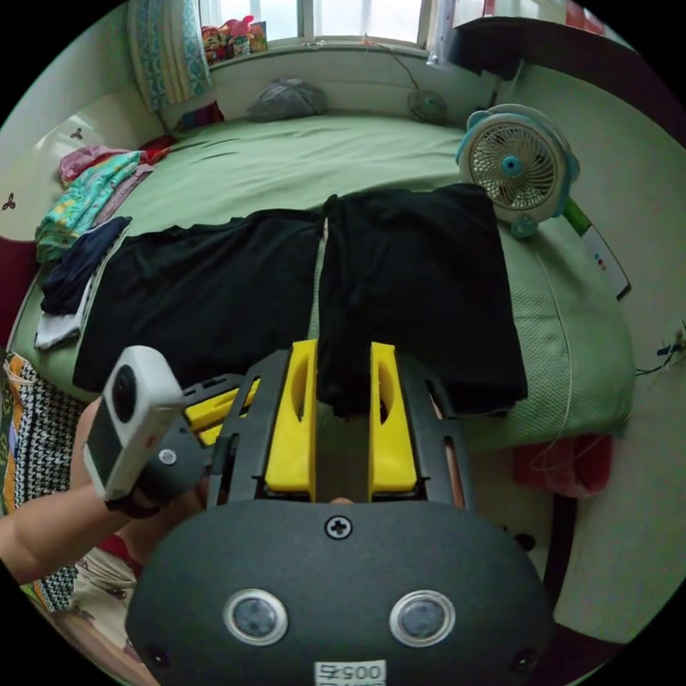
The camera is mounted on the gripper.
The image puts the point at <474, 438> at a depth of 29.4 centimetres.
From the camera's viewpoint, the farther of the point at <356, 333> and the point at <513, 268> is the point at <513, 268>.
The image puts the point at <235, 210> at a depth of 46.3 centimetres.
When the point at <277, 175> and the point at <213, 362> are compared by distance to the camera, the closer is the point at <213, 362>.
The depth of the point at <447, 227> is 27.9 centimetres.
